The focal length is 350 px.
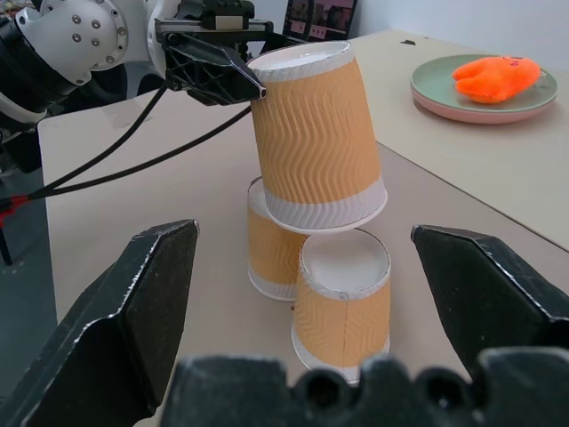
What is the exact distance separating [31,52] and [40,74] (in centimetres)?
1.4

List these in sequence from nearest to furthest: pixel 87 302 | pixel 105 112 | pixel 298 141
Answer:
pixel 87 302 < pixel 298 141 < pixel 105 112

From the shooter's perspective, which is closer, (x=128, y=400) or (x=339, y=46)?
(x=128, y=400)

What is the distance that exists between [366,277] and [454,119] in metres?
0.366

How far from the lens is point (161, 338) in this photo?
7.0cm

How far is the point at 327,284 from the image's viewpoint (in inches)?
7.49

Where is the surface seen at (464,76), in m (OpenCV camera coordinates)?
(0.267, -0.193, 0.508)

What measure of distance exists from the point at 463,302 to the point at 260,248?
0.188 m

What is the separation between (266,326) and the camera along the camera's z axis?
0.262m

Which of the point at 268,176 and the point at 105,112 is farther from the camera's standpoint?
the point at 105,112

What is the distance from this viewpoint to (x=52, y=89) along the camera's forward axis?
25.2 cm

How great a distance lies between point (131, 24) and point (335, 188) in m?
0.184

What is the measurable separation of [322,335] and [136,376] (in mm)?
158

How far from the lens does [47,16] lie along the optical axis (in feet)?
0.748

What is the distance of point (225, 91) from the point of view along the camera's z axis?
0.176 metres

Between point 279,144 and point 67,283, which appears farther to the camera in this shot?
point 67,283

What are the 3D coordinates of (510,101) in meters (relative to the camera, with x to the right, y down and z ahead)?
(0.312, -0.146, 0.474)

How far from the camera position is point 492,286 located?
68 mm

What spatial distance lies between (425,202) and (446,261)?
29.7 centimetres

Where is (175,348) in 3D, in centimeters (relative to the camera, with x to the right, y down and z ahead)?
(-2.3, 3.1, 7.8)

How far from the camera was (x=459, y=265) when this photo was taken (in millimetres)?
79

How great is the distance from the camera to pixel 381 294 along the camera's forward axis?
193mm

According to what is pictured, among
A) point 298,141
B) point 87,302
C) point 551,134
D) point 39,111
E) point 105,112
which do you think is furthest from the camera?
point 105,112
